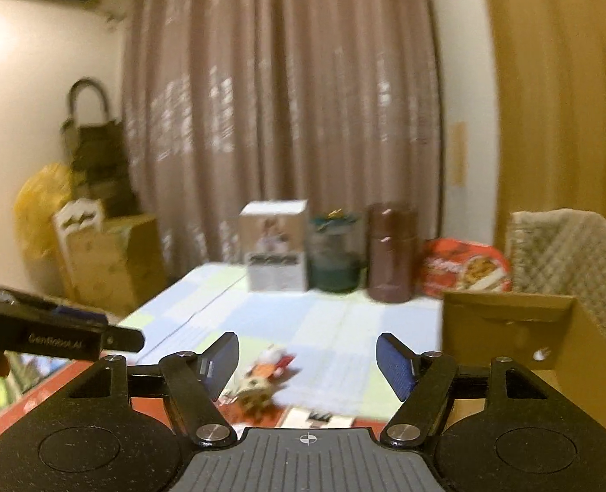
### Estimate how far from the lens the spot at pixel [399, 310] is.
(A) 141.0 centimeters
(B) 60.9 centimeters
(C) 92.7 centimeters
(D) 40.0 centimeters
B

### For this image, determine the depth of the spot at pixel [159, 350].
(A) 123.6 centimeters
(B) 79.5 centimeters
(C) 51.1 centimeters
C

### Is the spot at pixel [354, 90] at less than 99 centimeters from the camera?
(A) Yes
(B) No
B

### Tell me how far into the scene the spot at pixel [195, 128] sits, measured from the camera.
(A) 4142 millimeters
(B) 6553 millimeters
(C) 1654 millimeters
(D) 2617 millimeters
C

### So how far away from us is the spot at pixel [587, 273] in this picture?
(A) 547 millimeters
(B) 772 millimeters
A

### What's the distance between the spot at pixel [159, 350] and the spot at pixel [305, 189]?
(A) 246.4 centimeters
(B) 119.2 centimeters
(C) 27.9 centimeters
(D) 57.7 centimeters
B

